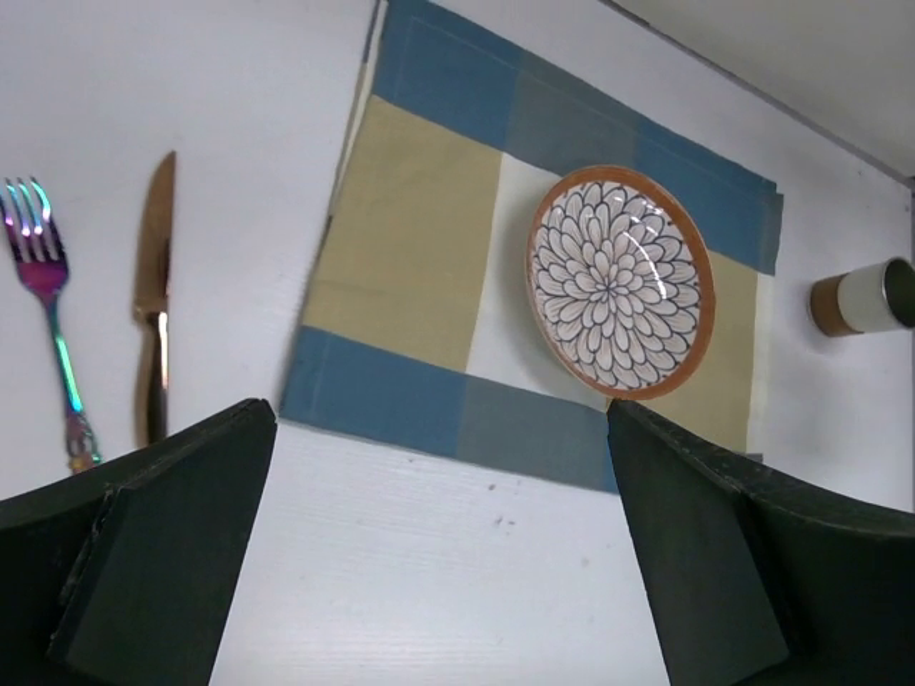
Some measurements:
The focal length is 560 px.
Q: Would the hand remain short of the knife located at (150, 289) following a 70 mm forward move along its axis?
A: yes
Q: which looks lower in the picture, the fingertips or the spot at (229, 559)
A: the spot at (229, 559)
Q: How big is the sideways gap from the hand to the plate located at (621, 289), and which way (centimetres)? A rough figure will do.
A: 15 cm right
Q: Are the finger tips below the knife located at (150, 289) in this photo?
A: yes
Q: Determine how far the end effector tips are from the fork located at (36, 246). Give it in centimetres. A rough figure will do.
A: approximately 32 cm
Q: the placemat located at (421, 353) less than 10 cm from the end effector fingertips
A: no
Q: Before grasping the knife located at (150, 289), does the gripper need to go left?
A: yes
